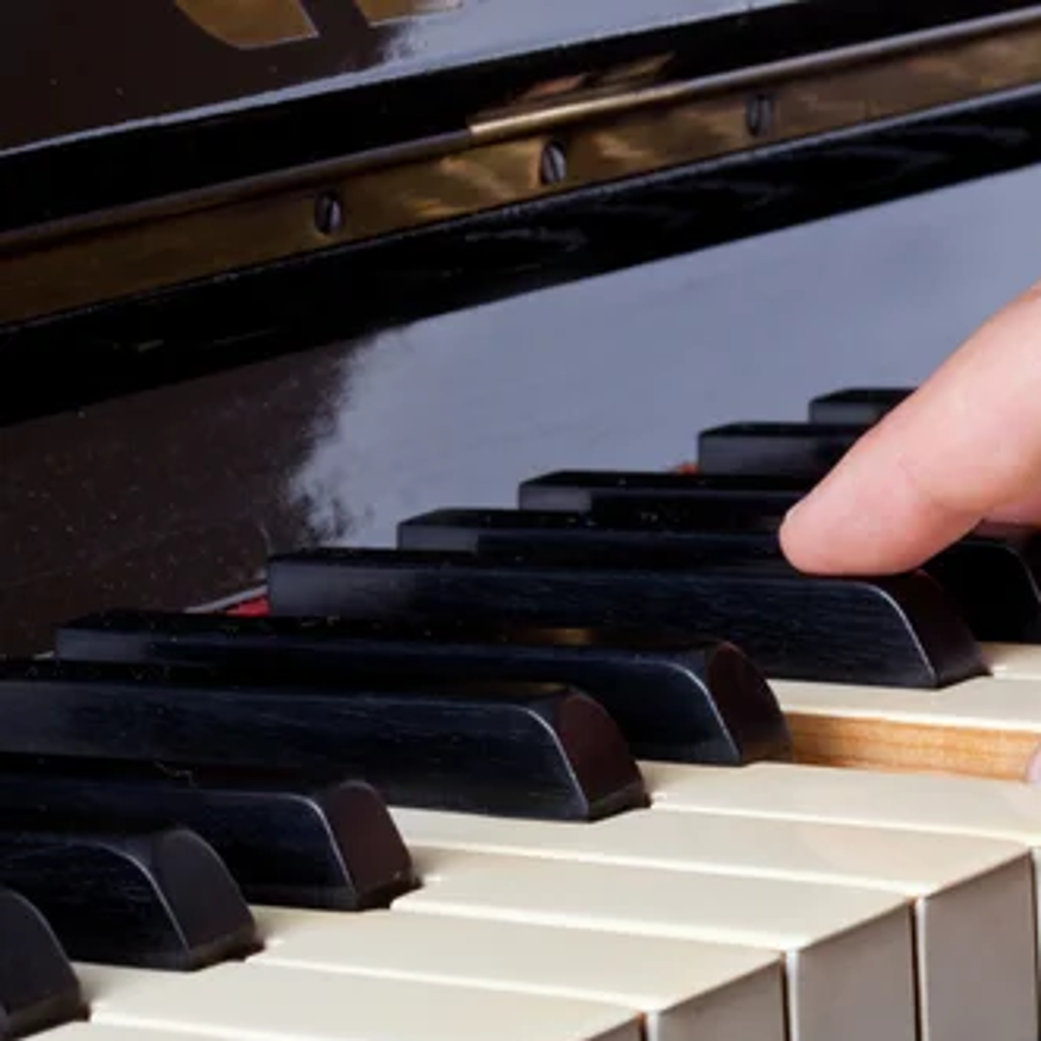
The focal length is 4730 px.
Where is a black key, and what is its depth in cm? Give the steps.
Pixel: (592, 662)
Edge pixels: (70, 624), (781, 712)
Size in the image = sqrt((781 - 70)^2 + (712 - 624)^2) = 716 px
True size: about 8.3 cm
Depth = focal length * true size / size in the image = 4730 * 8.3 / 716 = 54.8 cm
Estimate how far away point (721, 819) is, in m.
0.511
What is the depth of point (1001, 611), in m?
0.592
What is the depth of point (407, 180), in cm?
63.1
